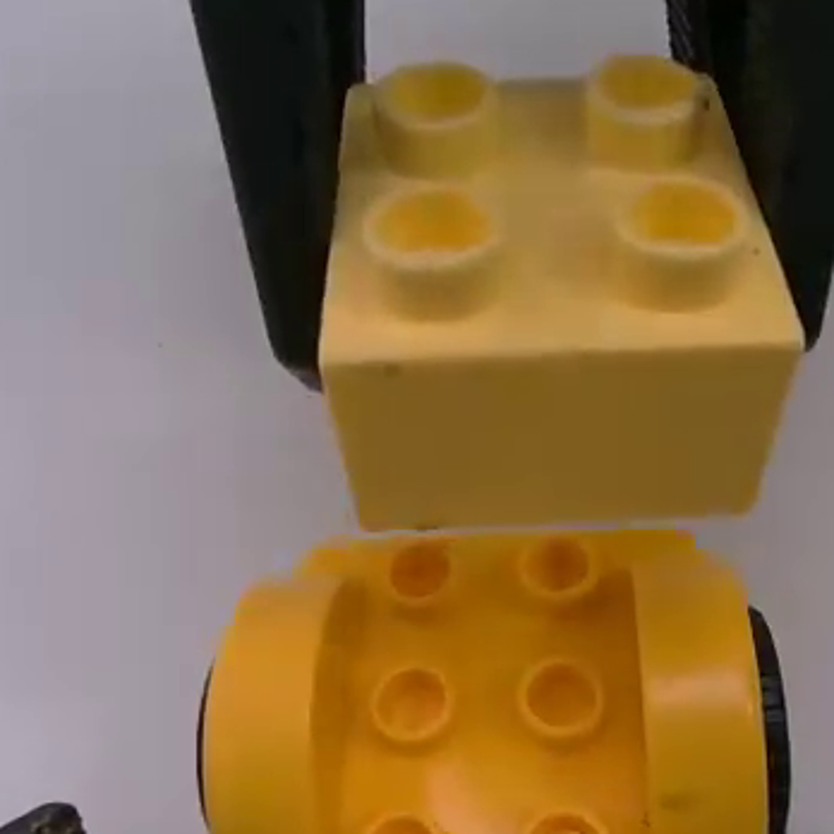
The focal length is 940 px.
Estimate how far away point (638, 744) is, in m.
0.098
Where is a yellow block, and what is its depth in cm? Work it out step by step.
Pixel: (552, 427)
Edges: (324, 301), (784, 284)
Size in pixels = √((784 − 324)² + (301 − 284)²) = 460 px
Actual size ≈ 3.2 cm
Distance = focal length × actual size / size in pixels = 940 × 3.2 / 460 = 6.5 cm
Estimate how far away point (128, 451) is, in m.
0.157
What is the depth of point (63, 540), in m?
0.148
